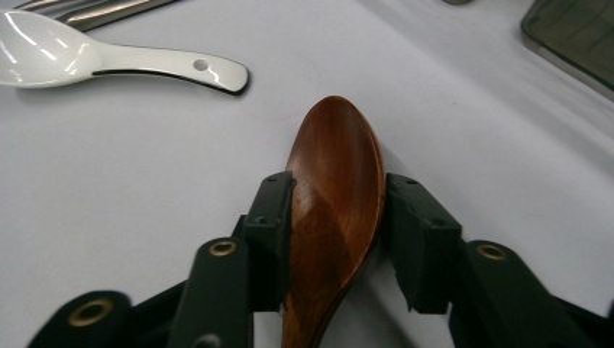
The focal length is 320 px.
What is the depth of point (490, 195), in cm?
11.1
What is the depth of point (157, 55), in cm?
13.5
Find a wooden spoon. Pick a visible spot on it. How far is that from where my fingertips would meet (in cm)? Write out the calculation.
Where the fingertips would meet: pixel (331, 198), depth ≈ 11.2 cm
Wooden spoon: pixel (335, 189), depth ≈ 9.2 cm
Ahead = object depth - fingertip depth = 9.2 - 11.2 = -2.0 cm
Right of the fingertips ≈ 0.0 cm
Down from the fingertips ≈ -0.4 cm
Total distance = √(ahead² + right² + down²) = √((-2.0)² + 0.0² + (-0.4)²) = 2.0 cm
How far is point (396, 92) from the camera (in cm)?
13.3
